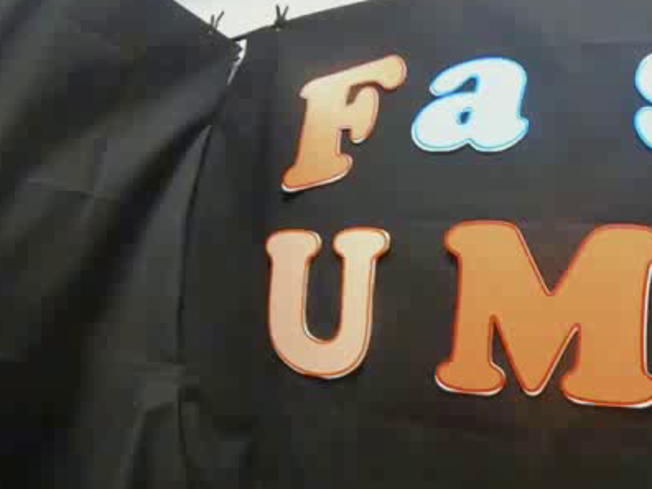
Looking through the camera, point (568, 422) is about 0.708 m away.
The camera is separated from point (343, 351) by 1.009 m.
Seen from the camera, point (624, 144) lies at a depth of 0.767 m.
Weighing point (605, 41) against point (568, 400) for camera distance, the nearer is point (568, 400).
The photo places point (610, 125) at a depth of 0.793 m.
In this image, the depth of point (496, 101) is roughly 0.943 m.
